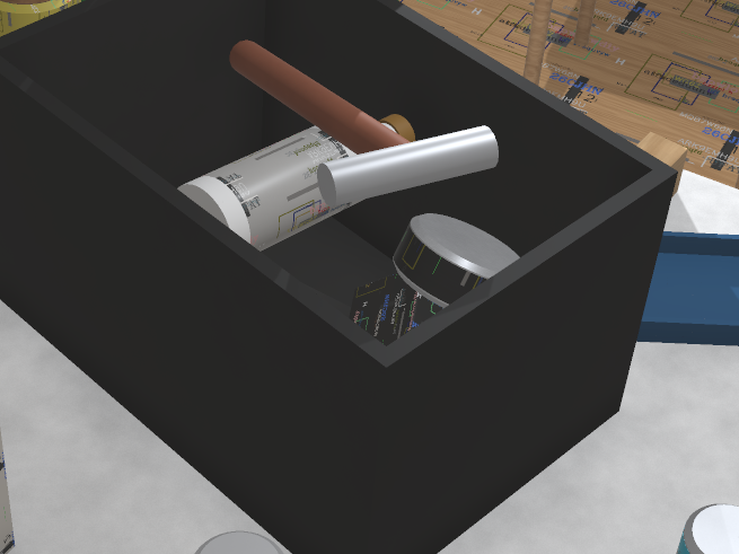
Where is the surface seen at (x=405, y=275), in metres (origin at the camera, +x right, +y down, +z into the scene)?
(0.023, -0.001, 1.051)

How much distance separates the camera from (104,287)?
42.80 inches

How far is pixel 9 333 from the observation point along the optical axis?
47.06 inches

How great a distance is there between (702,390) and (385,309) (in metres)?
0.253

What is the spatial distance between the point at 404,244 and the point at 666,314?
0.931 feet

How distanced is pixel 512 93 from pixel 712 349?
0.909 feet

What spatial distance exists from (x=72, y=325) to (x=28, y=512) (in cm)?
14.1

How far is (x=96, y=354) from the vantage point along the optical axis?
1.143 metres

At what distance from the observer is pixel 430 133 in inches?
46.17

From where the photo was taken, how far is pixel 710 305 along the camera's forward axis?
126.3cm

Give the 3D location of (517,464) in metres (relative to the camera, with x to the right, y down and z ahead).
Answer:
(0.098, 0.124, 1.092)

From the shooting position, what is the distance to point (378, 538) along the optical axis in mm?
995

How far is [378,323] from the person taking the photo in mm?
1114

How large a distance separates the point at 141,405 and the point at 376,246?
9.84 inches

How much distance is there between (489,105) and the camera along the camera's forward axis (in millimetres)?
1114

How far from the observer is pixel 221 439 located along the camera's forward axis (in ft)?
3.492

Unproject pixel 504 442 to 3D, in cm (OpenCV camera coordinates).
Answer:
(8.7, 10.6, 105.8)

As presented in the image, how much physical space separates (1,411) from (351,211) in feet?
1.032
